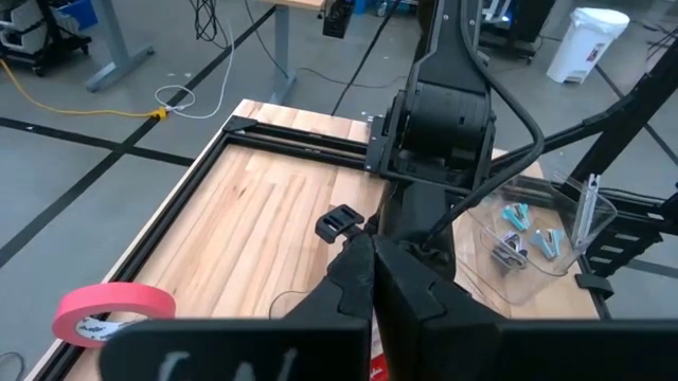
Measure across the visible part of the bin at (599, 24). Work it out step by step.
True size: about 38.9 cm
Opposite edges: (568, 30), (601, 56)
Size in the image = sqrt((601 - 568)^2 + (56 - 30)^2) = 42 px
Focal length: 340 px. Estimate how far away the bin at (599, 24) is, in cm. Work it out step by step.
Distance = focal length * true size / size in the image = 340 * 38.9 / 42 = 314.9 cm
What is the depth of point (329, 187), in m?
0.691
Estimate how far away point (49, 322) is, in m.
1.233
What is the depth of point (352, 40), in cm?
341.6
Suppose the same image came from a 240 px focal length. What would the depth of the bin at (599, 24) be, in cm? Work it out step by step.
Distance = focal length * true size / size in the image = 240 * 38.9 / 42 = 222.3 cm
